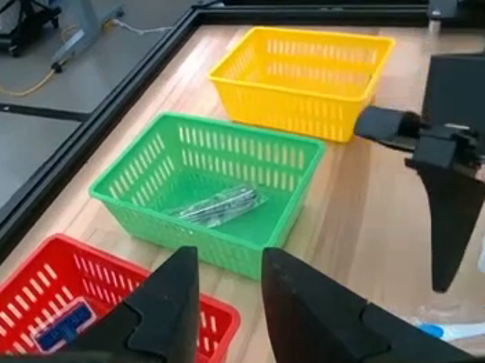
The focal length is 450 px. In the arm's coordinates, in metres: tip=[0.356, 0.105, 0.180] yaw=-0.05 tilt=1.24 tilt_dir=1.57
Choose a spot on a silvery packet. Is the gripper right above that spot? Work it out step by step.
Silvery packet: pixel (209, 203)
Where the gripper would land: below the image
Gap right in the image ≈ -0.023 m
Gap up in the image ≈ 0.211 m
Image right, in the arm's axes = (cos(yaw), sin(yaw)) = (cos(-0.05), sin(-0.05)) = (0.999, -0.050)
Image up, in the arm's axes = (-sin(yaw), cos(yaw)) = (0.050, 0.999)
Move = gap right × image right + gap up × image up = -0.023 × (0.999, -0.050) + 0.211 × (0.050, 0.999) = (-0.012, 0.212) m
Goal = tip + move = (0.356, 0.105) + (-0.012, 0.212) = (0.344, 0.317) m
Distance to move = √((-0.012)² + 0.212²) = 0.212 m
Lined up (within 0.02 m)? 0.212 ≥ 0.02, so no
